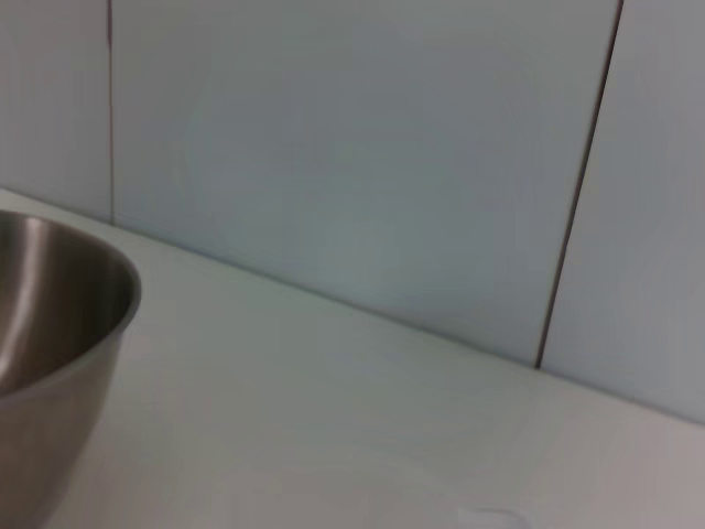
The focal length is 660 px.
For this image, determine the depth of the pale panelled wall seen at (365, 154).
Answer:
47.0 cm
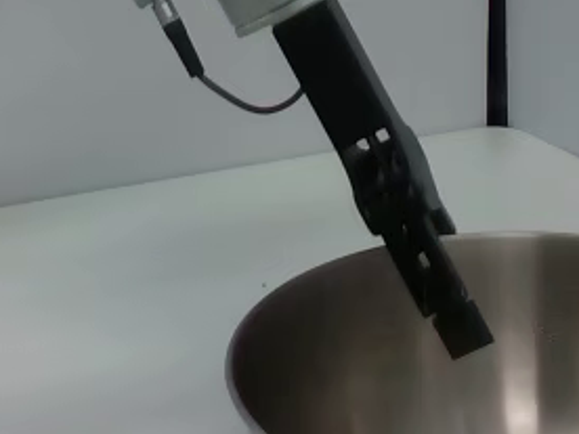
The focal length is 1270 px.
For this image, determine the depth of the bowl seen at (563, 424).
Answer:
53.6 cm
